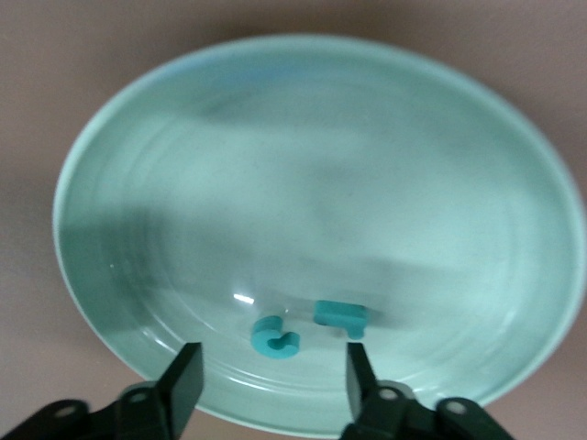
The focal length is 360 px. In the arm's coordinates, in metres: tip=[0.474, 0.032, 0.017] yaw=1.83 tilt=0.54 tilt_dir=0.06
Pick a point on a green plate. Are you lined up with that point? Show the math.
Green plate: at (312, 147)
Where the gripper would land: (278, 336)
Gap right in the image ~ 0.015 m
Gap up in the image ~ 0.095 m
Image right, in the arm's axes = (cos(yaw), sin(yaw)) = (cos(1.83), sin(1.83)) = (-0.256, 0.967)
Image up, in the arm's axes = (-sin(yaw), cos(yaw)) = (-0.967, -0.256)
Move = gap right * image right + gap up * image up = 0.015 * (-0.256, 0.967) + 0.095 * (-0.967, -0.256) = (-0.096, -0.010) m
New position = tip + move = (0.474, 0.032) + (-0.096, -0.010) = (0.378, 0.022) m
Distance to move = sqrt((-0.096)**2 + (-0.010)**2) = 0.097 m
Lined up (within 0.02 m)? 0.097 >= 0.02, so no
